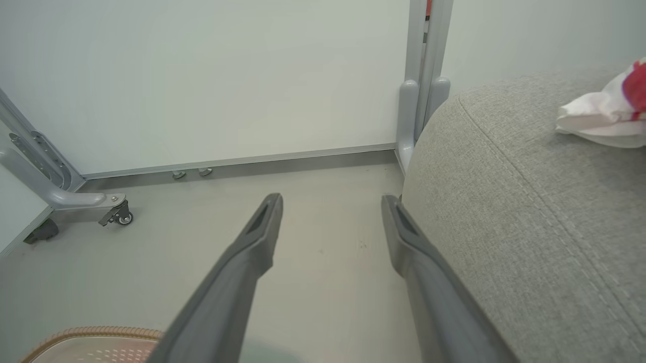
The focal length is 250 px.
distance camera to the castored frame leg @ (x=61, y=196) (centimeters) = 57
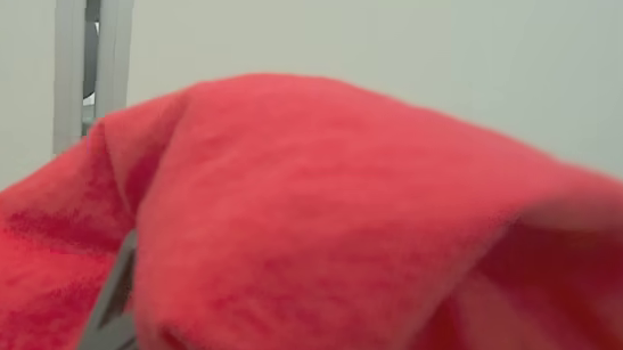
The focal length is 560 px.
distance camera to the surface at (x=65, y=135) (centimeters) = 58
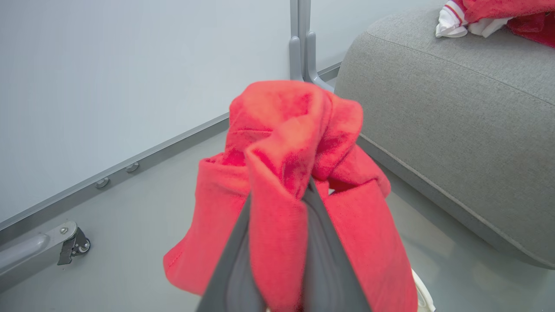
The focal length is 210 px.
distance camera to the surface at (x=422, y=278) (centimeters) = 39
